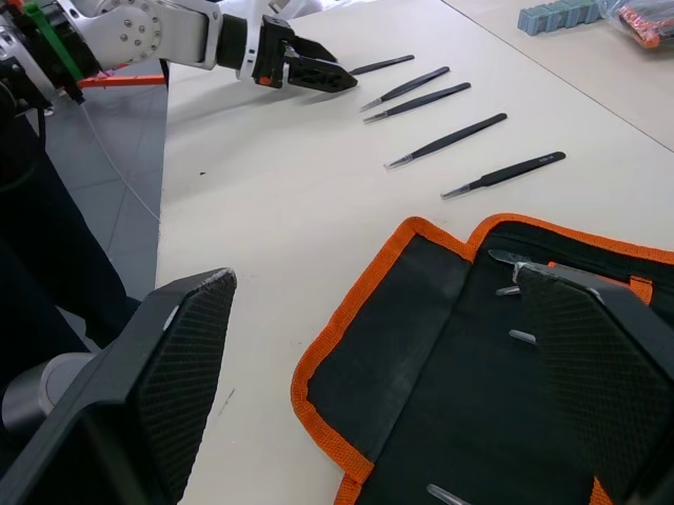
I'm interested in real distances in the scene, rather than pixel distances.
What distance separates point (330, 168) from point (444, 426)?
0.718 feet

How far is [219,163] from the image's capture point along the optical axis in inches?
14.55

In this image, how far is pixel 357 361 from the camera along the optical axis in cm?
21.4

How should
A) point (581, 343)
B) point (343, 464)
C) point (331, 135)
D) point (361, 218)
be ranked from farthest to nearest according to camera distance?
point (331, 135) > point (361, 218) > point (343, 464) > point (581, 343)

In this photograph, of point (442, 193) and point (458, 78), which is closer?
point (442, 193)

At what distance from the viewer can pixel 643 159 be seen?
0.29 m

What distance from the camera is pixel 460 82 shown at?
41.3 cm

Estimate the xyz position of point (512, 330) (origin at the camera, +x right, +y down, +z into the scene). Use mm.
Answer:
(92, 43, 215)

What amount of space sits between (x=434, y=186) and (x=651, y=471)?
25.9cm

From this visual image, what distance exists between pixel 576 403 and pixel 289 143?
0.34 metres

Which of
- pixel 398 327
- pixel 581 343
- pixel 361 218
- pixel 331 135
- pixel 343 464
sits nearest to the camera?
pixel 581 343

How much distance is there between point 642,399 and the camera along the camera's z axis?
6.2 cm

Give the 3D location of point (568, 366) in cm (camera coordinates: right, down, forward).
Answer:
(4.6, 2.3, 8.1)

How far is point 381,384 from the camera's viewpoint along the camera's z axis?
0.672ft

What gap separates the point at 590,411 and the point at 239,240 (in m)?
0.25

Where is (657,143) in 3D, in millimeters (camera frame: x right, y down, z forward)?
(237, -78, 302)

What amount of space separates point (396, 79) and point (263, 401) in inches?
14.05

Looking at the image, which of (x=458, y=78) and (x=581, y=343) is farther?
(x=458, y=78)

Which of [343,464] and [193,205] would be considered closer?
[343,464]

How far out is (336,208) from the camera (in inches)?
12.02

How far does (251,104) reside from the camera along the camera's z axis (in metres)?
0.44

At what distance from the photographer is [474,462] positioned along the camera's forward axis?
177mm

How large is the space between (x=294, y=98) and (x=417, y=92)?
128 millimetres
